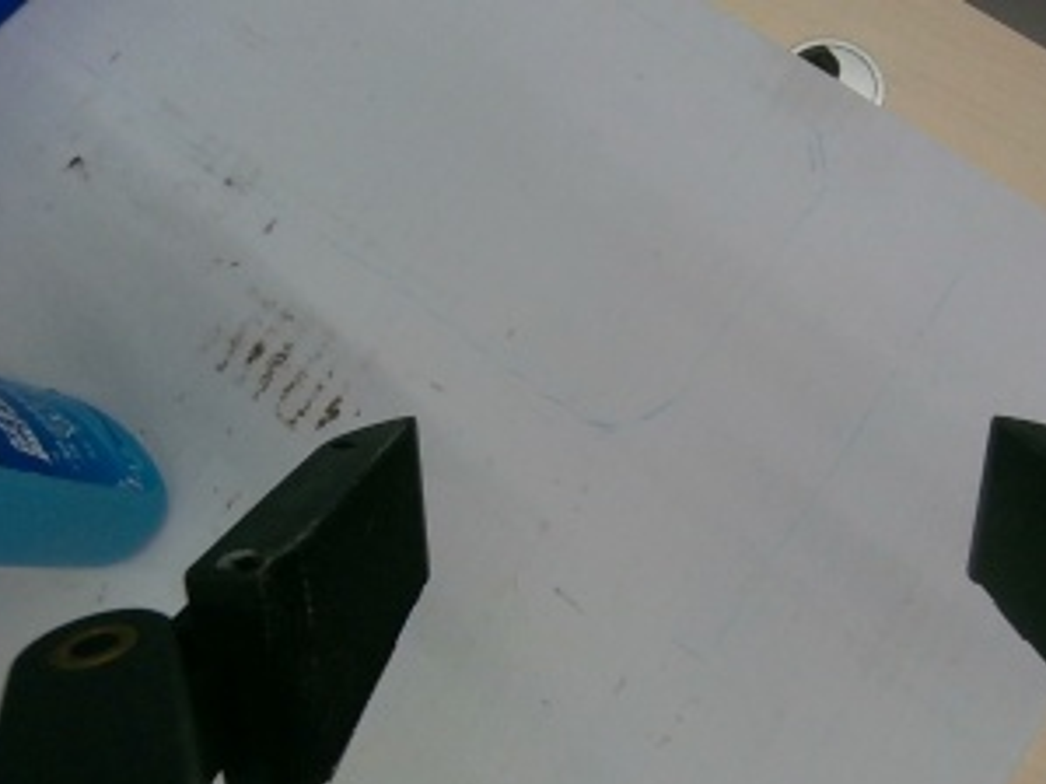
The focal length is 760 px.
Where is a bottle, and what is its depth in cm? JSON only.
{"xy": [12, 491], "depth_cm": 24.3}
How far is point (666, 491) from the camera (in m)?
0.32
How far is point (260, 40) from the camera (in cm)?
37.2
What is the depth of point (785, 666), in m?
0.31
